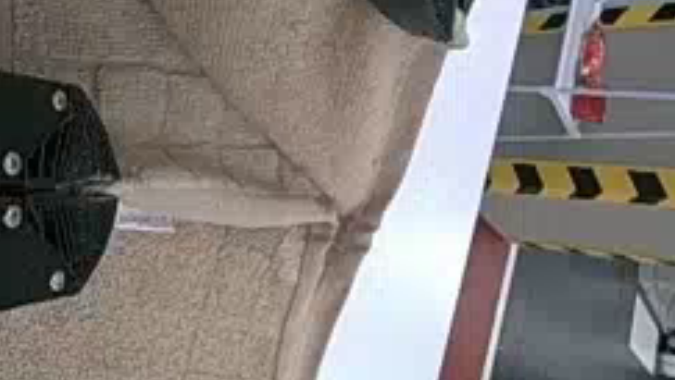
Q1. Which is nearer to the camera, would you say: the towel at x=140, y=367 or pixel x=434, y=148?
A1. Pretty sure it's the towel at x=140, y=367.

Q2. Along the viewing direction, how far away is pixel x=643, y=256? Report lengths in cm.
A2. Around 247.5 centimeters.

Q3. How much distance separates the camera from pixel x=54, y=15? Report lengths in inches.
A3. The camera is 7.7 inches from pixel x=54, y=15.

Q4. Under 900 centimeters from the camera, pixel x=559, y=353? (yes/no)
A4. yes

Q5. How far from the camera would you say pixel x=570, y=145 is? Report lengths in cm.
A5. Maybe 203.8 centimeters.

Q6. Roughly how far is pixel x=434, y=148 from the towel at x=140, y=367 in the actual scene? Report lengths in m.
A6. Just about 0.267 meters.

